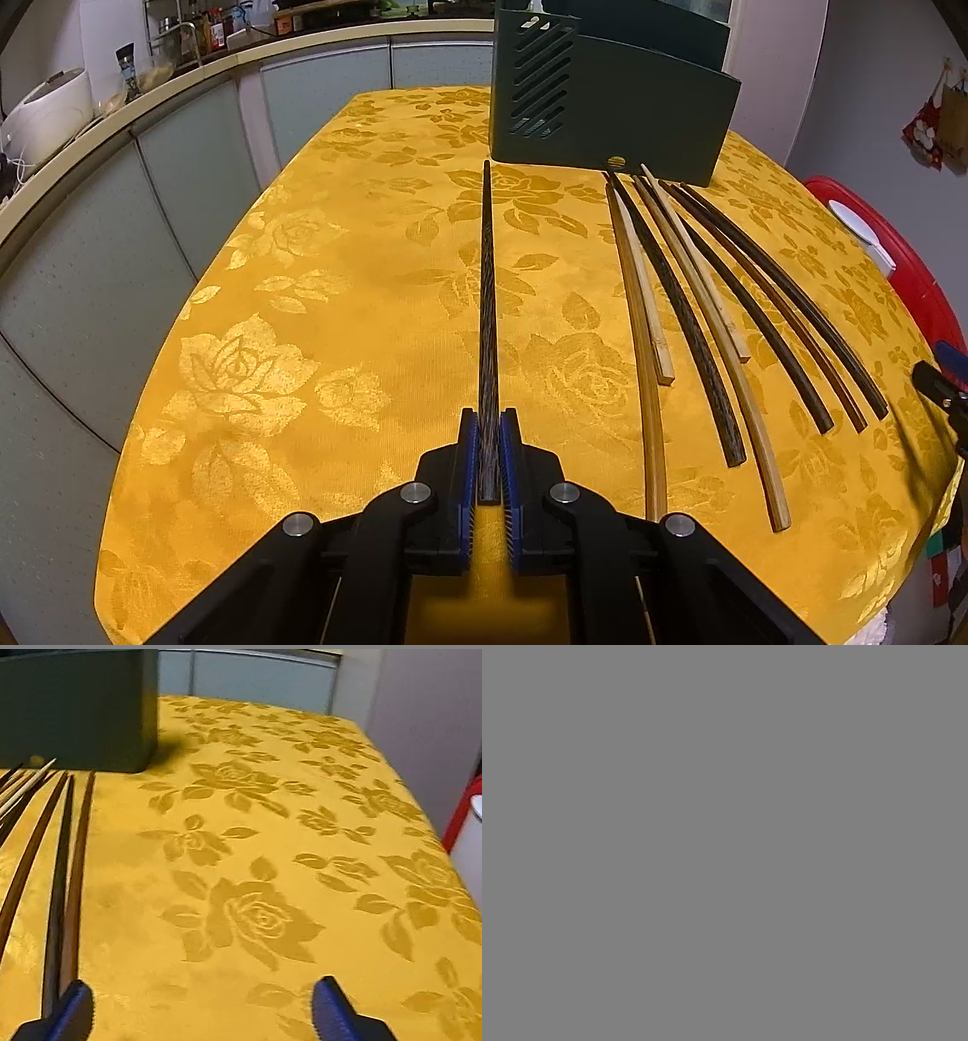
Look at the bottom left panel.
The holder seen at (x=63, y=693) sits 28.5 cm from the camera.
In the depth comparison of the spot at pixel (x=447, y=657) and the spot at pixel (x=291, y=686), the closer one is the spot at pixel (x=447, y=657).
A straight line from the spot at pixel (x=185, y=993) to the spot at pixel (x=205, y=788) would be 19.7 cm long.
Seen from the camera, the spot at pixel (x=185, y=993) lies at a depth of 15.8 cm.
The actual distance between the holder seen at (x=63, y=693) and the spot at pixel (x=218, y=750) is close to 17.0 cm.
